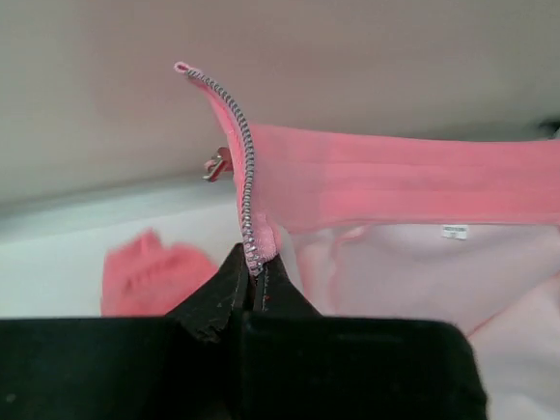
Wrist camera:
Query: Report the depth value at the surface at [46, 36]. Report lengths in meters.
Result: 0.334m
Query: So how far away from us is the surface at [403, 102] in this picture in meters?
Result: 0.563m
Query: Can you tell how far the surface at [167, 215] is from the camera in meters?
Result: 0.577m
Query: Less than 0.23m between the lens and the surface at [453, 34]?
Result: no
